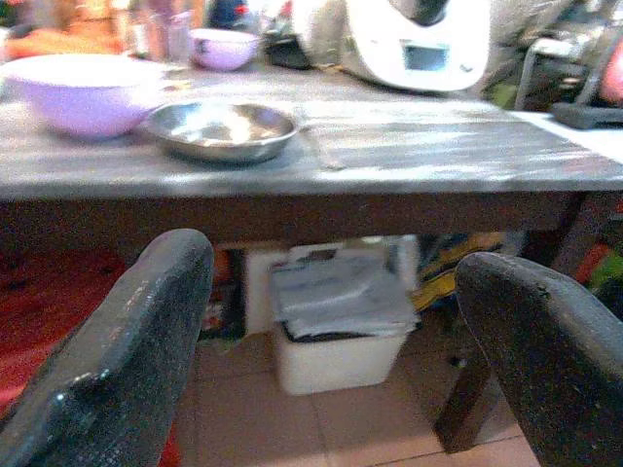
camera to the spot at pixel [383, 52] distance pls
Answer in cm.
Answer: Roughly 75.4 centimetres from the viewpoint.
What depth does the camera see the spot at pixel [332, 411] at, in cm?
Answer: Its depth is about 95.5 centimetres.
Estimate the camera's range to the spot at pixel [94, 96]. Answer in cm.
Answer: Its depth is about 36.5 centimetres.
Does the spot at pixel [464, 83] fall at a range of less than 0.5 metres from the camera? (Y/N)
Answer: N
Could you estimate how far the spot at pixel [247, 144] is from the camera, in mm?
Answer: It's roughly 364 millimetres from the lens.
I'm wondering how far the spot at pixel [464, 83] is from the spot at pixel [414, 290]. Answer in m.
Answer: My estimate is 0.524 metres.
